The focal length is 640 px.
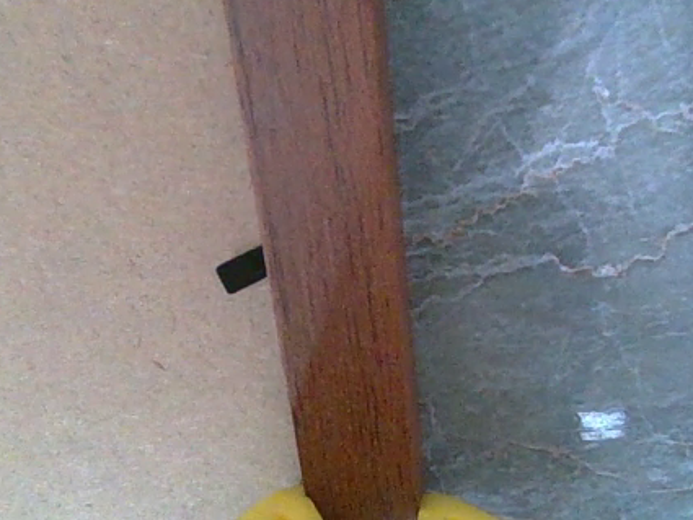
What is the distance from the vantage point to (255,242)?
90 mm

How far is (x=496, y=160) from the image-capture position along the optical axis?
82 millimetres

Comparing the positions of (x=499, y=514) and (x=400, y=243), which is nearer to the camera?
(x=400, y=243)

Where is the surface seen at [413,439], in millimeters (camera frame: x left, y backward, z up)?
(-9, -81, -23)

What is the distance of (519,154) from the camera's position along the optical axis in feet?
0.266

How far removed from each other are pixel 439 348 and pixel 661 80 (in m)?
0.045

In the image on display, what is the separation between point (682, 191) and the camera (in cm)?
8.0

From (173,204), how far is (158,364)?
0.026 meters

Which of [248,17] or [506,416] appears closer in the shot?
[248,17]

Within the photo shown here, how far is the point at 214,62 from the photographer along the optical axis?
8.2 centimetres

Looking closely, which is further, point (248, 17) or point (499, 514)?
point (499, 514)

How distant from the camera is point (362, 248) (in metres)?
0.074

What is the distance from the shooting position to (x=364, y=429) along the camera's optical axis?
0.082 meters

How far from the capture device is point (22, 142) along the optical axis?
3.52 inches

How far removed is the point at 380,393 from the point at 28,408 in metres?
0.061

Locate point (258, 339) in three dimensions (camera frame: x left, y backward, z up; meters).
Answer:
(0.013, -0.095, -0.012)

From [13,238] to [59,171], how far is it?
0.043 ft

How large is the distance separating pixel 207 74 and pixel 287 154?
0.019 meters

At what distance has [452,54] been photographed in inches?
3.09

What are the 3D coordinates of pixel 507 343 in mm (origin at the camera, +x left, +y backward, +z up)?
(-23, -90, -12)
